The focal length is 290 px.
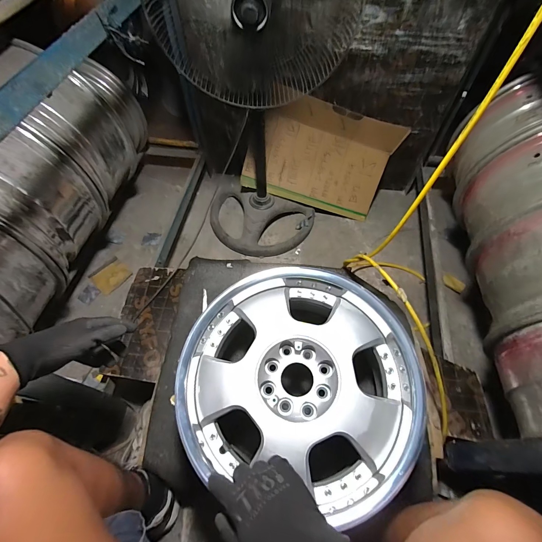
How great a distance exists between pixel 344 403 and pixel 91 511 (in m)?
0.378

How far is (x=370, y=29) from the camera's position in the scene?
79.8cm

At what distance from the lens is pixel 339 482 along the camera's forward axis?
1.528 feet

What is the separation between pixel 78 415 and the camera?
2.120 ft

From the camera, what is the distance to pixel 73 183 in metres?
0.786

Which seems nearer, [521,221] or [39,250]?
[521,221]

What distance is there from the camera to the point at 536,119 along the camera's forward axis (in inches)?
27.61

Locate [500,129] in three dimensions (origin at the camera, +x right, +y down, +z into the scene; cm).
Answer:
(60.5, -37.4, 77.7)

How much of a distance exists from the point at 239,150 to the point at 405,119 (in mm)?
633

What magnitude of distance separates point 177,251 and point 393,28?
0.949m

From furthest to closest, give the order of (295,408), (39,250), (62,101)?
(62,101) → (39,250) → (295,408)

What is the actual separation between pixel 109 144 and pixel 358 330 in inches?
34.70

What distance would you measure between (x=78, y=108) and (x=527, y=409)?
1249mm

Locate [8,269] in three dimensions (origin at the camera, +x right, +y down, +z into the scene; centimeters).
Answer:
(-55.1, -0.3, 61.7)

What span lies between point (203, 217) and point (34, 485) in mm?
995

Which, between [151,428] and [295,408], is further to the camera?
[151,428]

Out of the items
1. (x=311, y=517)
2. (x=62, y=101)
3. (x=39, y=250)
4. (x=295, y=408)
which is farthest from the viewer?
(x=62, y=101)

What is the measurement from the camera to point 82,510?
0.357m

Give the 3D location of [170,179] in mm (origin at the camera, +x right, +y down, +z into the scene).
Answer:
(-464, -421, 1360)

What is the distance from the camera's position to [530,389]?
0.524 metres

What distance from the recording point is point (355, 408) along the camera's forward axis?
49.0 cm

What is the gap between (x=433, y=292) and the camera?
33.21 inches

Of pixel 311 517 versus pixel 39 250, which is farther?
pixel 39 250
